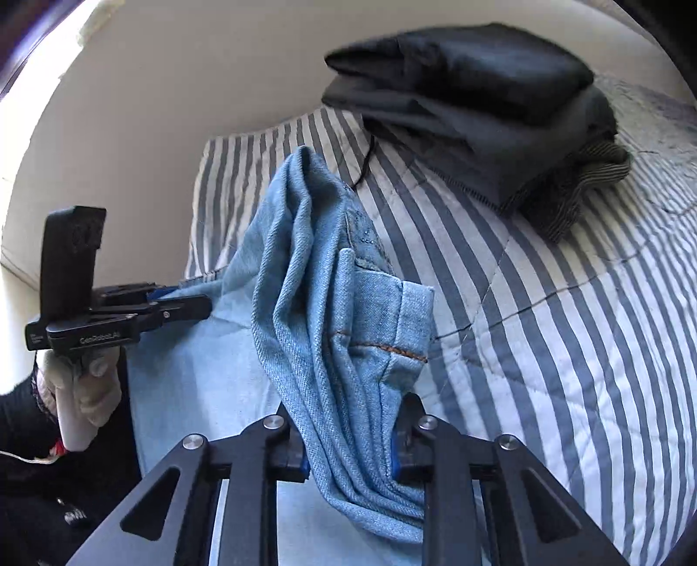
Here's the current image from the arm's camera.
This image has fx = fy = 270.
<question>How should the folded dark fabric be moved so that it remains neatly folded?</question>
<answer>Support it from underneath and keep it level.</answer>
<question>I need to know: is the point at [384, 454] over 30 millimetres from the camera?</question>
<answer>yes</answer>
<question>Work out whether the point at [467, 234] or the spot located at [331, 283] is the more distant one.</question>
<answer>point at [467, 234]</answer>
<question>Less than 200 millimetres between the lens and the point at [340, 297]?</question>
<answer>yes</answer>
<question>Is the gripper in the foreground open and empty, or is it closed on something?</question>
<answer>The foreground gripper is closed on a bunched piece of light blue denim.</answer>
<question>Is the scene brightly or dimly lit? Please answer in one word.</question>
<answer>Brightly</answer>
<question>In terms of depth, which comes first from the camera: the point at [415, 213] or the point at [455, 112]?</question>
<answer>point at [455, 112]</answer>
